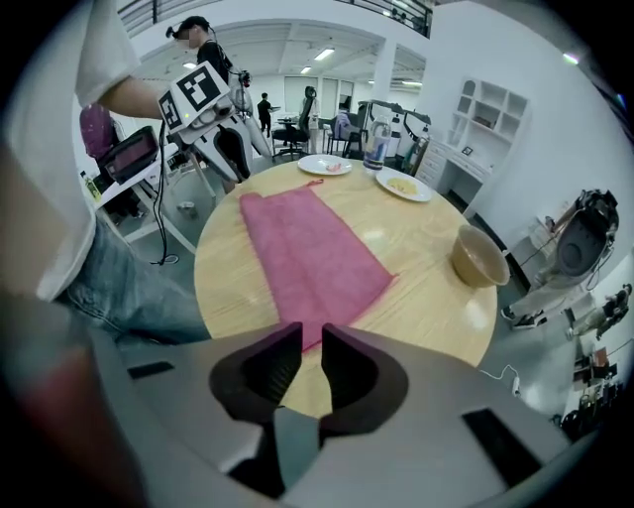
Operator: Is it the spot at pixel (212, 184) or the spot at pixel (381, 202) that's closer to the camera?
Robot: The spot at pixel (381, 202)
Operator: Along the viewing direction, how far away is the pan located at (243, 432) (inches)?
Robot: The camera can't see the pan from here.
